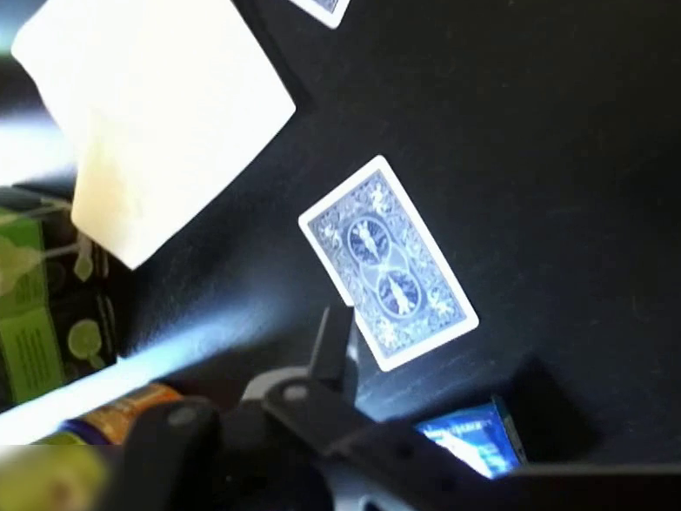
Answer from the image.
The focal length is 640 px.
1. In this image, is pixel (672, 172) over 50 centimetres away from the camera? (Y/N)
N
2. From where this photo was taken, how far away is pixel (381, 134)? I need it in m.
approximately 0.276 metres
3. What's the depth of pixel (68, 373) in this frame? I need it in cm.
approximately 42.3 centimetres
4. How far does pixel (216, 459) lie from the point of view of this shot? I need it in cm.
approximately 10.7 centimetres
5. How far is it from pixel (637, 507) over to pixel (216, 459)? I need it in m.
approximately 0.065 metres
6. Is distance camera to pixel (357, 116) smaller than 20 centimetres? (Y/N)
N
